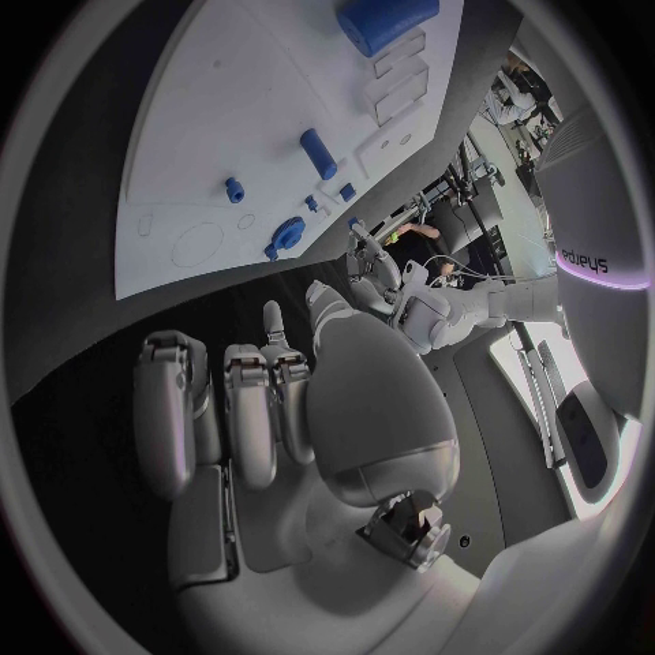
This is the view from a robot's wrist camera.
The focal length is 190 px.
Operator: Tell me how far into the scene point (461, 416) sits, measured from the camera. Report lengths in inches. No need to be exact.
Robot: Roughly 54in.
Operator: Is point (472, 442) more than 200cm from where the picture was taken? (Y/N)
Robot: N.
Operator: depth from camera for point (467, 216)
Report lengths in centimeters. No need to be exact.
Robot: Looks like 115cm.
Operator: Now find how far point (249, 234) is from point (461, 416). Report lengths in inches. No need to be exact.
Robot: About 78in.
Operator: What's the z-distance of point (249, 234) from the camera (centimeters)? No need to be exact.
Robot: Roughly 23cm.
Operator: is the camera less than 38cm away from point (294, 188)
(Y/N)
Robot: Y.
